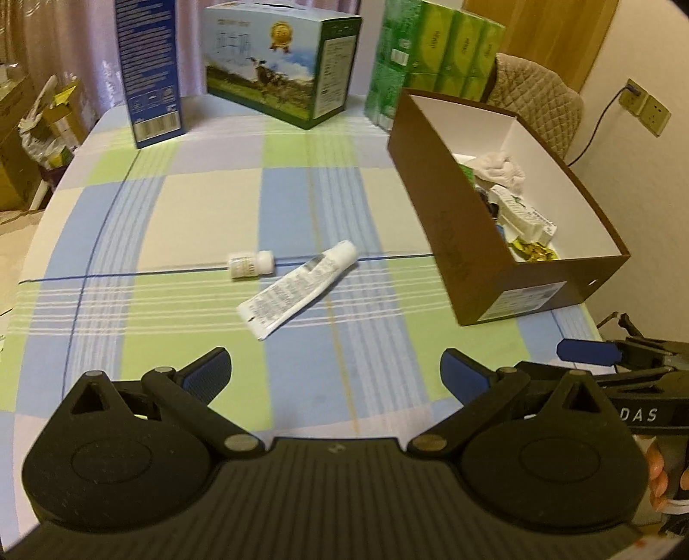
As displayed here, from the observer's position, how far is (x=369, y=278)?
363 mm

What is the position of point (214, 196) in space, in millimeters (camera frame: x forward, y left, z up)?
(401, 164, 103)

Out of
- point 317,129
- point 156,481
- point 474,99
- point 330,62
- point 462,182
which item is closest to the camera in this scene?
point 156,481

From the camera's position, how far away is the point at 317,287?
1.077 feet

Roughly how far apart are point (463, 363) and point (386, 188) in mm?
381

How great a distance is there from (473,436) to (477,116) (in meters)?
0.569

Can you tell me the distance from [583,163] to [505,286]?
84.8 cm

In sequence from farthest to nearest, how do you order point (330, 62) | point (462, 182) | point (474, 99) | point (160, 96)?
point (474, 99) → point (330, 62) → point (160, 96) → point (462, 182)

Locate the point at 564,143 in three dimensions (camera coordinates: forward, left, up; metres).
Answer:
(0.754, -0.707, 0.406)

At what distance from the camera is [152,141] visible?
1.461 feet

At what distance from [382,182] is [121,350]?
0.412 metres

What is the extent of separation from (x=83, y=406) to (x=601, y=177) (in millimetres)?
1113

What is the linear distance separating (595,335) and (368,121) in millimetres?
553

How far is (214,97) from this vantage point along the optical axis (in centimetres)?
56.9

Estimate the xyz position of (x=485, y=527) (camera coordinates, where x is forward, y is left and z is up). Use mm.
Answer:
(36, -24, -41)

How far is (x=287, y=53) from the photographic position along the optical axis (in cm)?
42.5

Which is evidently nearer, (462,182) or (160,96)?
(462,182)

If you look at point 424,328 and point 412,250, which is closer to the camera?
point 424,328

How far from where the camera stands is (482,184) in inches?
19.92

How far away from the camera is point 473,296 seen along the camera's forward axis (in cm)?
31.2

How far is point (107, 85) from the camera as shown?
1.041 meters

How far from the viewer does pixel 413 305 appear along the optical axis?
0.350 meters

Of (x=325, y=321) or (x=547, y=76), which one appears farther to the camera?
(x=547, y=76)
